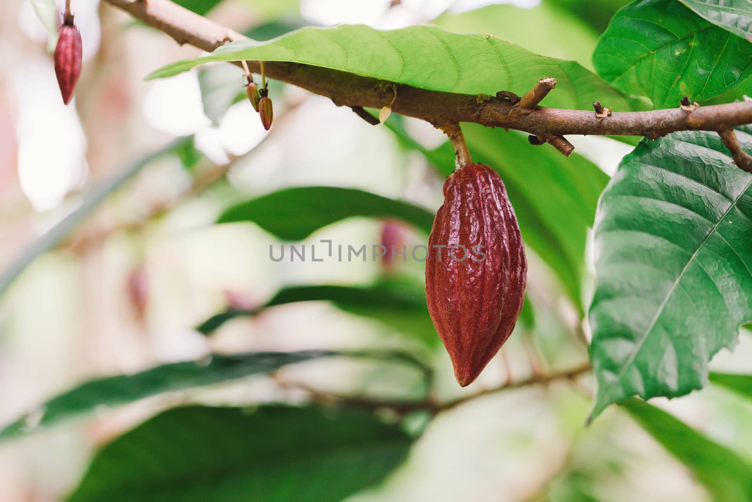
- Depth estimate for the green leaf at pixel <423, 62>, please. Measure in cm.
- 38.5 cm
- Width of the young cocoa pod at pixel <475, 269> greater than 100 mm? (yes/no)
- no
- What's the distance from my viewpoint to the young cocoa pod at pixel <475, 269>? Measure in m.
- 0.394 m
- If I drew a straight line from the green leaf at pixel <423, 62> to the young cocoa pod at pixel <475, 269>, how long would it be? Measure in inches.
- 4.4 in
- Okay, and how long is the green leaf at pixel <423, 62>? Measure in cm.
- 24.7 cm
